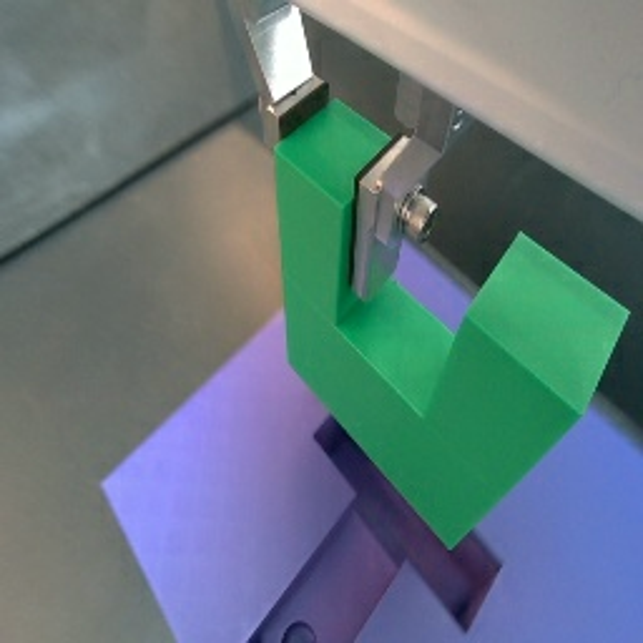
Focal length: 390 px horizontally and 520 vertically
**Question:** Tell me how far into the scene the spot at (x=121, y=440) sits, measured from the camera.
**Answer:** Approximately 0.276 m.

**Question:** Checking: how far is the spot at (x=352, y=521) from my camera right now?
**Answer:** Around 0.222 m.

**Question:** How much distance separates the camera from the spot at (x=89, y=192)?
**Answer:** The depth is 0.378 m.

**Question:** Are the camera and the spot at (x=506, y=36) less than 0.079 m apart?
**Answer:** Yes.

